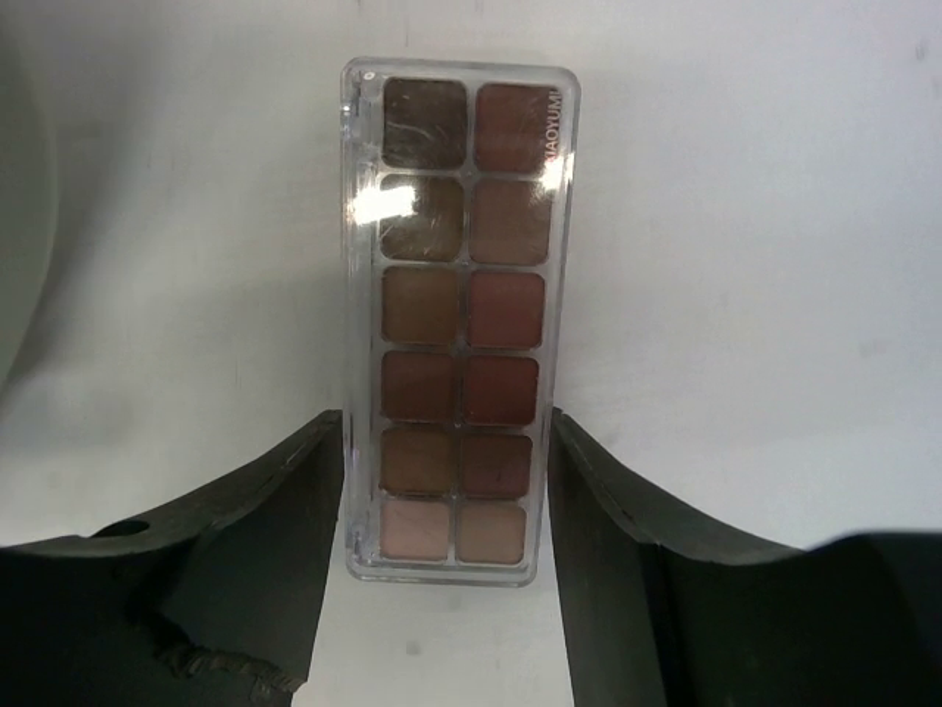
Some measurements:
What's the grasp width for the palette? The palette is roughly 5.2 centimeters across.
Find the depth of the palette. The range from the camera to the palette is 12.8 centimeters.
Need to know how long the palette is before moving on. The longest measurement of the palette is around 13.5 centimeters.
